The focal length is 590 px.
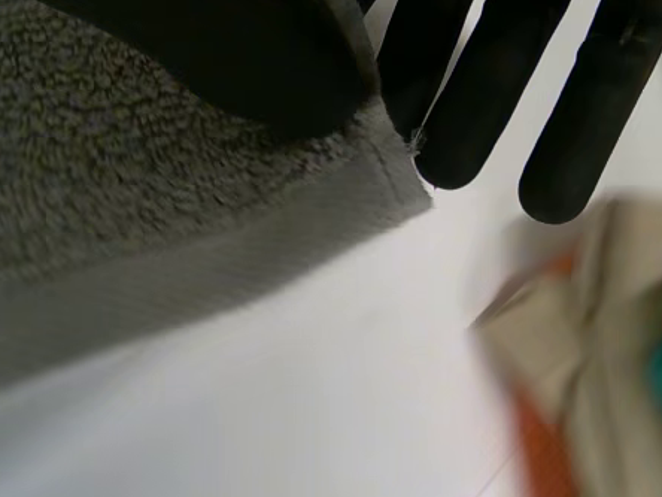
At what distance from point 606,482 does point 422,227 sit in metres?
0.14

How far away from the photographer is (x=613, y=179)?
0.40 meters

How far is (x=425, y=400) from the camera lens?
0.25 m

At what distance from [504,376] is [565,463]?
0.05 metres

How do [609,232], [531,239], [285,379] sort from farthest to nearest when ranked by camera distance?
[531,239] > [609,232] > [285,379]

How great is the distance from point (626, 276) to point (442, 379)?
0.09 m

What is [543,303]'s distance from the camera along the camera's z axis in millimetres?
269

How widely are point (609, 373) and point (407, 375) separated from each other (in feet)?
0.28

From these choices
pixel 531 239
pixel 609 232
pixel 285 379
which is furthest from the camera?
pixel 531 239

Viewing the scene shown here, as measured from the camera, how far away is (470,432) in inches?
10.51

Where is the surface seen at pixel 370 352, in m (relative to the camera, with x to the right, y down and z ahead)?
(0.016, 0.041, 0.235)

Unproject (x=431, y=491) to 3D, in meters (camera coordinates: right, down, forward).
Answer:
(0.042, 0.101, 0.249)

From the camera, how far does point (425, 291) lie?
25.9cm

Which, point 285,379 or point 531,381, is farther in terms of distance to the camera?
point 531,381

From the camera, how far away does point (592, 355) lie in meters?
0.25

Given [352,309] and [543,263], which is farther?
[543,263]

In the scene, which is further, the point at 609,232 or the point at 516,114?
the point at 516,114

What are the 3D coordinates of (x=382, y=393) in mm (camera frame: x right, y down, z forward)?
(21, 57, 237)

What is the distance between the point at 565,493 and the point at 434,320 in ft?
0.37

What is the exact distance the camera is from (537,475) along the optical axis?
289mm

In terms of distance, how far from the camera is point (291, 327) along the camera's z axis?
211mm

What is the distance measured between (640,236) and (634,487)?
0.10m

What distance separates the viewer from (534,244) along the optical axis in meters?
0.32
